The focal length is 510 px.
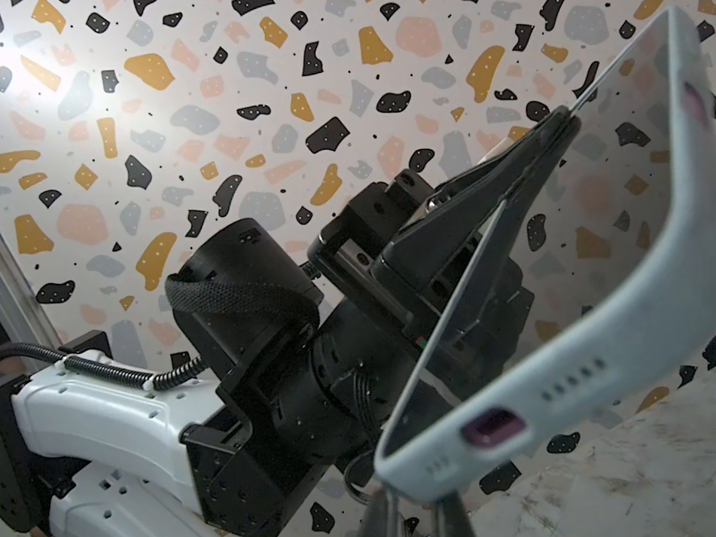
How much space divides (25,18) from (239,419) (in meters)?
0.65

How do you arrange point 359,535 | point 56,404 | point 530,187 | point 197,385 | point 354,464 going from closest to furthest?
point 359,535 → point 530,187 → point 354,464 → point 197,385 → point 56,404

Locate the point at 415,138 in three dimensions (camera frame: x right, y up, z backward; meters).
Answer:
(0.082, 0.168, -0.677)

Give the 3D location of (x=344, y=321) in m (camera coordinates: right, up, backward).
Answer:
(-0.005, -0.021, -0.231)

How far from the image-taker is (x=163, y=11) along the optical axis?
2.219ft

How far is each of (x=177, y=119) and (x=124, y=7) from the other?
0.15 meters

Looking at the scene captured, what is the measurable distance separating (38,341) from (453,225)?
67.2 centimetres

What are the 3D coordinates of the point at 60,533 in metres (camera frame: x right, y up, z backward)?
(-0.222, -0.186, -0.434)

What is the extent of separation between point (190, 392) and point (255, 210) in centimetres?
38.1

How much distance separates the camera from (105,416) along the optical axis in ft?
1.17

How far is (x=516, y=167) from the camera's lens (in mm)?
173

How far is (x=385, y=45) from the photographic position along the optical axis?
0.67 m

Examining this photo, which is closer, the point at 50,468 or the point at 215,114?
the point at 50,468

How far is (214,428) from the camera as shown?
31.0cm

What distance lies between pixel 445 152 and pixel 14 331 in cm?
58.0

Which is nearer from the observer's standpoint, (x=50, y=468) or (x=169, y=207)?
(x=50, y=468)

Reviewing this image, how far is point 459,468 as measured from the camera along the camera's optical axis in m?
0.08

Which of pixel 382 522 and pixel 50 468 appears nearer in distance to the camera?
pixel 382 522

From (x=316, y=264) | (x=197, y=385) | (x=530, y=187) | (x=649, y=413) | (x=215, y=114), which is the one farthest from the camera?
(x=215, y=114)

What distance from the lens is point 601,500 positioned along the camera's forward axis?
1.760ft

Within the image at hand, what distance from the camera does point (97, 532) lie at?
0.42 m

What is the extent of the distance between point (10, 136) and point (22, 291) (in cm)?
18.7

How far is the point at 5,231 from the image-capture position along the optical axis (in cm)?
70.9
